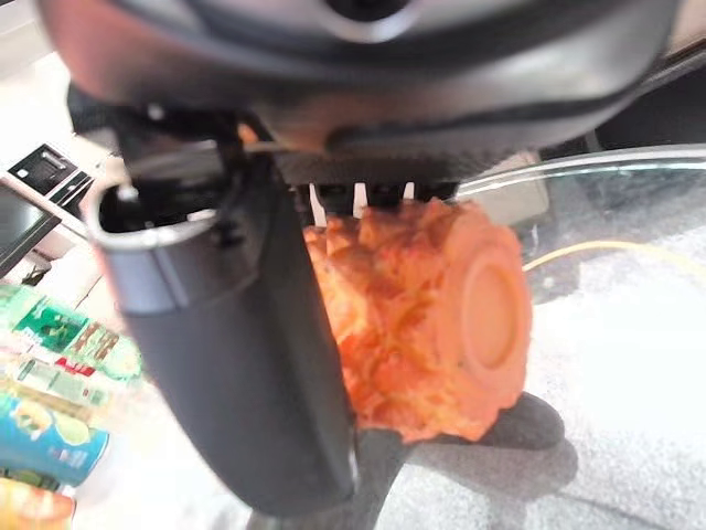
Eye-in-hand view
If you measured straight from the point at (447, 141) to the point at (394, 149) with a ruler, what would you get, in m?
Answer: 0.010 metres
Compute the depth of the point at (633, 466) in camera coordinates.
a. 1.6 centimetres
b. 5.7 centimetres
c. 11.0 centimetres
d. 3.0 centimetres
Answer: c. 11.0 centimetres
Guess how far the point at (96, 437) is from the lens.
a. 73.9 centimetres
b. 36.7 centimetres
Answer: b. 36.7 centimetres
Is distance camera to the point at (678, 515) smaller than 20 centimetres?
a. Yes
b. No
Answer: a. Yes
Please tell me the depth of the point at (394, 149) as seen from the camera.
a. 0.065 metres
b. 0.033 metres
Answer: a. 0.065 metres
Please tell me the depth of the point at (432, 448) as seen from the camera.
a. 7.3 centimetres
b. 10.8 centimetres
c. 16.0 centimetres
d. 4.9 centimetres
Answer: c. 16.0 centimetres
